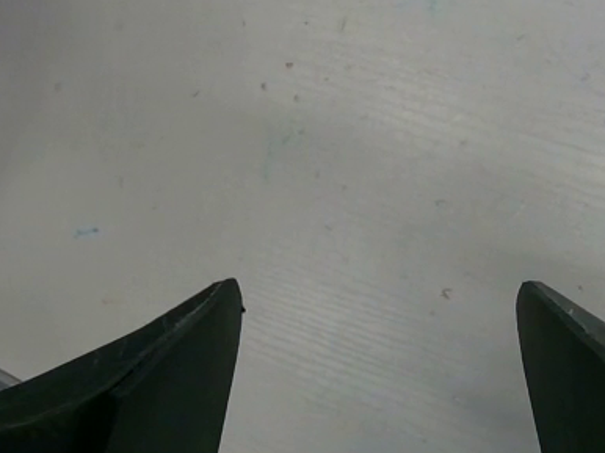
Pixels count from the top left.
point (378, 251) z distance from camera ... 251 mm
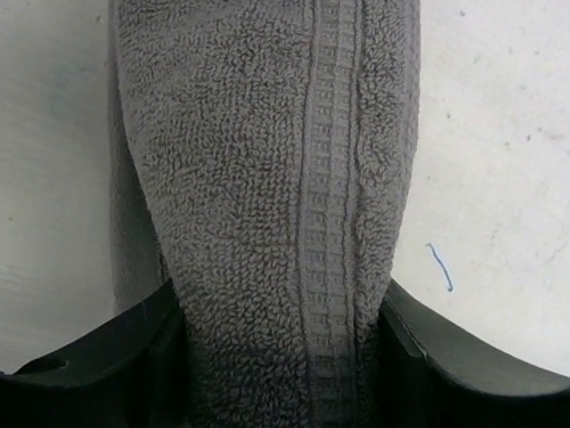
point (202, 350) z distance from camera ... 105 mm
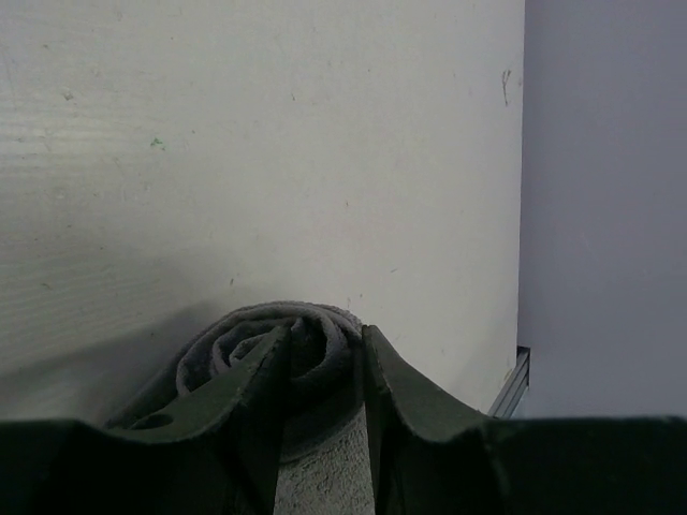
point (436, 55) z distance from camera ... 365 mm
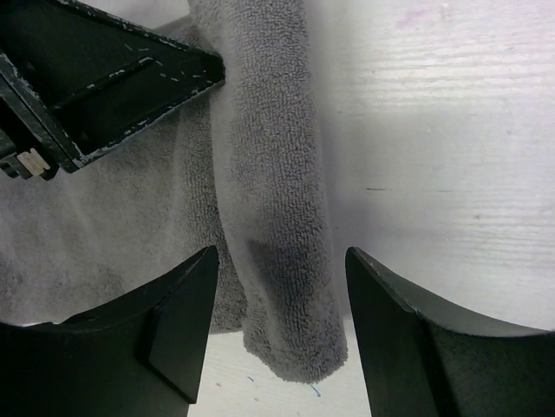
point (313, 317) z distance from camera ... 165 mm
